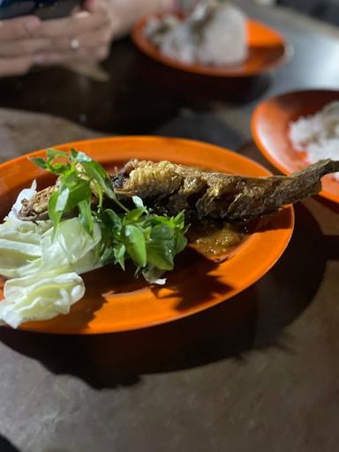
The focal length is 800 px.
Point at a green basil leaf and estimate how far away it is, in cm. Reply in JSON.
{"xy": [161, 247], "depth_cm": 65.2}
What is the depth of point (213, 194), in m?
0.70
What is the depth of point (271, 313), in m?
0.68
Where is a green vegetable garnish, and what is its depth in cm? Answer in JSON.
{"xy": [113, 220], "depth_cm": 65.7}
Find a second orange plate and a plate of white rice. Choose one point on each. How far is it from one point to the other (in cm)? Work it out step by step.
Second orange plate: at (253, 65), depth ≈ 105.3 cm
Plate of white rice: at (211, 41), depth ≈ 103.7 cm
Offset in the image plane ≈ 6.3 cm
Depth offset = 105.3 - 103.7 = 1.6 cm
Straight-line distance = sqrt(offset in the image plane^2 + depth offset^2) = sqrt(6.3^2 + 1.6^2) = 6.5 cm
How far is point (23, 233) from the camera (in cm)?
66.9
